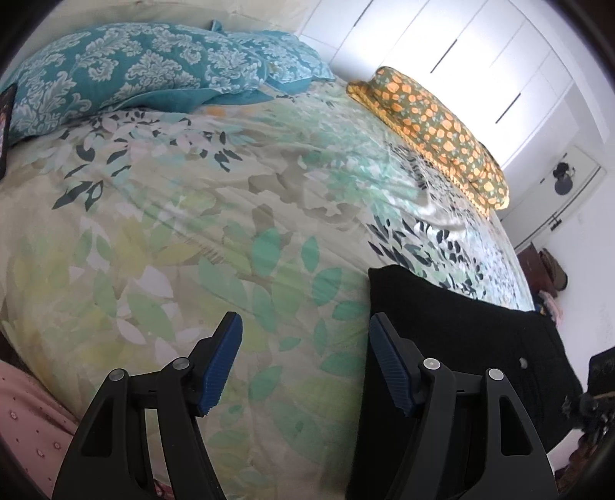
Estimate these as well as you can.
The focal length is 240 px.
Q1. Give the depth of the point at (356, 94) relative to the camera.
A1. 0.971 m

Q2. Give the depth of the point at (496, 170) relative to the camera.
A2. 0.851 m

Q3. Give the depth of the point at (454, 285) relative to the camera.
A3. 0.423 m

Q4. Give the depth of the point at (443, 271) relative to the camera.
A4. 0.431 m

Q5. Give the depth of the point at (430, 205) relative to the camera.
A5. 0.585 m

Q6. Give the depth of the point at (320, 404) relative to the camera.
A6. 0.175 m

